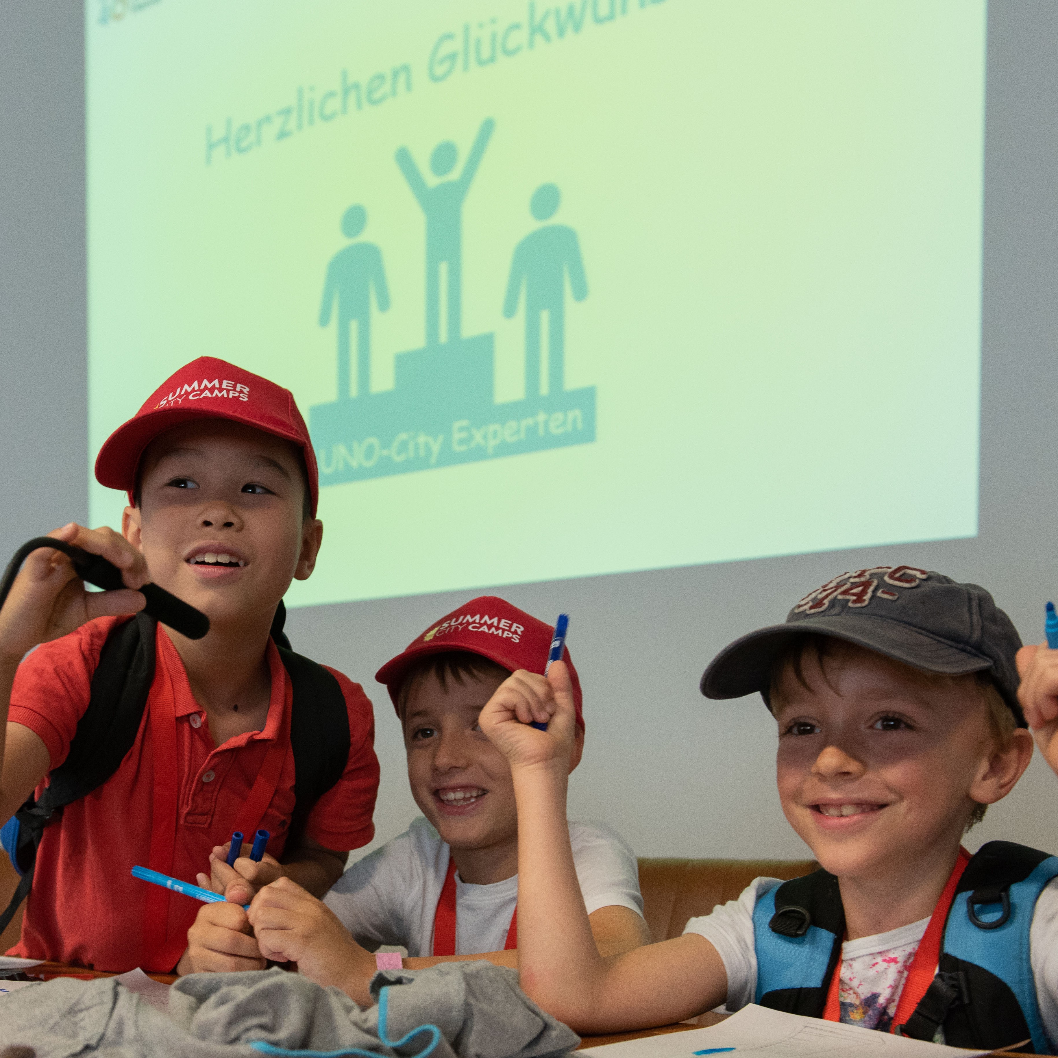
- What is the distance between the camera and the red lanyard at pixel (167, 817)?
- About 1.68 metres from the camera.
- What is the distance between the camera and the gray baseball cap at pixel (886, 630)?
- About 1.40 metres from the camera.
- What is the distance between the camera and the blue pen at pixel (179, 886)?
- About 1.46 metres from the camera.
- What is the distance between the camera and the red baseball cap at pixel (205, 403)?
- About 1.66 metres from the camera.
- What is the distance between the camera and the spot at (880, 458)?
- About 2.15 metres from the camera.
